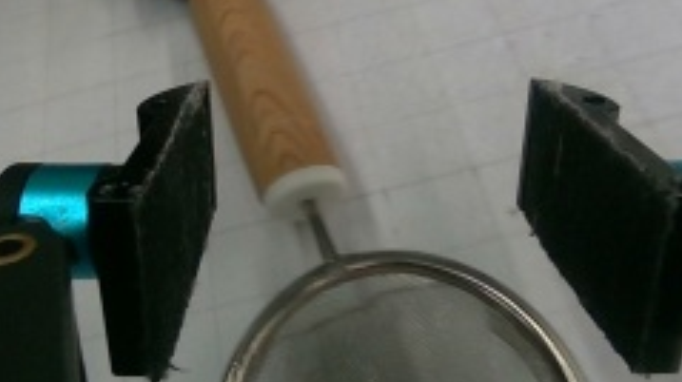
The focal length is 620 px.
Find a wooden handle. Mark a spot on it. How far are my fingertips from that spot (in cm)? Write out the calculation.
Where the fingertips would meet: pixel (355, 151), depth ≈ 11.2 cm
Wooden handle: pixel (295, 169), depth ≈ 14.0 cm
Ahead = object depth - fingertip depth = 14.0 - 11.2 = 2.8 cm
Right of the fingertips ≈ -1.1 cm
Down from the fingertips ≈ 0.6 cm
Distance = √(ahead² + right² + down²) = √(2.8² + (-1.1)² + 0.6²) = 3.1 cm
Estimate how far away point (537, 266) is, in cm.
14.5
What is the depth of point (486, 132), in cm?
16.6
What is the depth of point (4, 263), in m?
0.06
